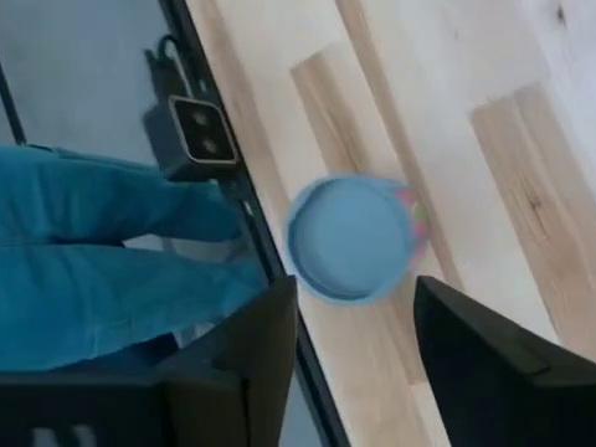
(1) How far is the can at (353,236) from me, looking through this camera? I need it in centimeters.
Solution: Approx. 20.0 cm
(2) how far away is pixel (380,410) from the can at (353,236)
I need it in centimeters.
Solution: Approx. 13.2 cm
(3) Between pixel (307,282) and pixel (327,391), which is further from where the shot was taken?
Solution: Pixel (327,391)
